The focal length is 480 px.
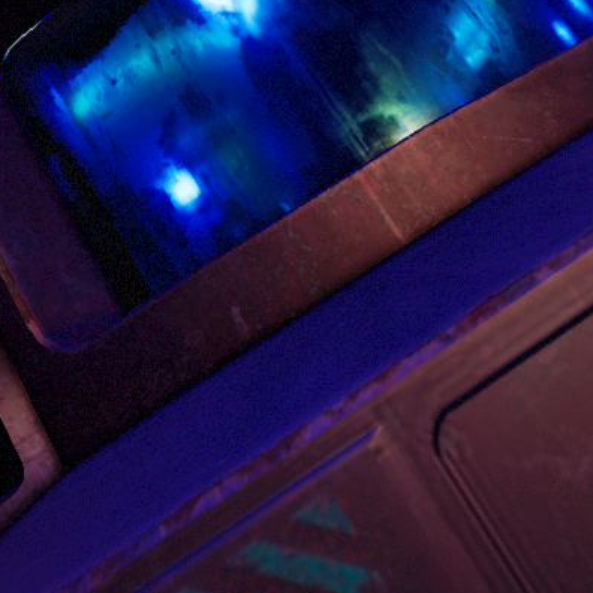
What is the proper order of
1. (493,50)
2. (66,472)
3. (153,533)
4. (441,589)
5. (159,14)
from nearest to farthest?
1. (441,589)
2. (153,533)
3. (66,472)
4. (493,50)
5. (159,14)

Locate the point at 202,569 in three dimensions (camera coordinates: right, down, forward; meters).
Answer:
(-0.08, 0.26, 0.51)

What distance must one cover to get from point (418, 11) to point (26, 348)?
4.46 ft

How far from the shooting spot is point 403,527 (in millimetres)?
486

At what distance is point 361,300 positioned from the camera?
0.83 meters

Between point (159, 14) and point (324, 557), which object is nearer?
point (324, 557)

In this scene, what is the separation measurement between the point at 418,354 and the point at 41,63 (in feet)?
5.12

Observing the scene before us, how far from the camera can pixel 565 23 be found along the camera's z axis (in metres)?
1.34

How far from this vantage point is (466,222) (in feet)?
2.83

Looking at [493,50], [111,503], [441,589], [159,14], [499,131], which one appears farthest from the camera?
[159,14]

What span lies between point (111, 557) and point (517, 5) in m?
1.65

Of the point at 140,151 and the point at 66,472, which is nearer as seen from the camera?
the point at 66,472

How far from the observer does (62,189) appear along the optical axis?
149 cm

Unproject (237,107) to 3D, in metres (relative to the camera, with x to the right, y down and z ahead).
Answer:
(-0.16, -0.54, 1.32)

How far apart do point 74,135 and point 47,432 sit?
2.73 feet

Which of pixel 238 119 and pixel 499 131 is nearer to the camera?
pixel 499 131

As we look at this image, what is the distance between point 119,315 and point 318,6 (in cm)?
104

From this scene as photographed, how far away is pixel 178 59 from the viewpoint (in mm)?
1363

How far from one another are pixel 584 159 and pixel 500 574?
661mm

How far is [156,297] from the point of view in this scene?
1.10 meters

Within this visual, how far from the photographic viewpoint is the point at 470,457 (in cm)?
48

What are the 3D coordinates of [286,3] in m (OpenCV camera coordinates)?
(-0.03, -0.85, 1.30)

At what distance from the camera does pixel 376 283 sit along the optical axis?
2.85ft
